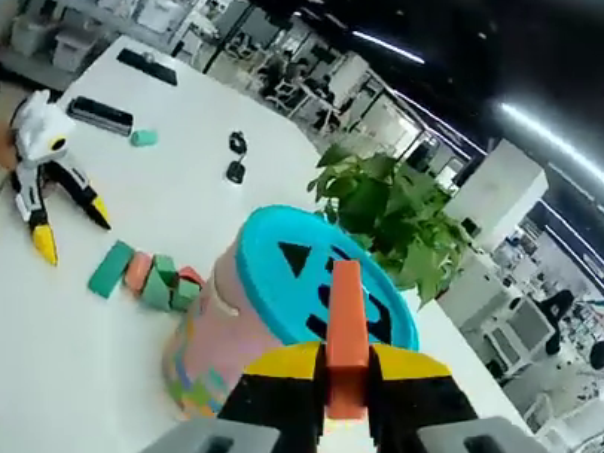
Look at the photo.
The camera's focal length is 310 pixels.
Comparing the orange block seen at <345, 298> with pixel <198, 103>, the nearer to the camera is the orange block seen at <345, 298>.
The estimated depth of pixel <478, 173> from the camera is 5.24 meters.
The depth offset of pixel <589, 91> relative to pixel <174, 388> is 1.40 meters.
The range from the camera to pixel <402, 140> is 5.51 meters.
The camera's distance to pixel <499, 294> comes out to 2.53 meters.
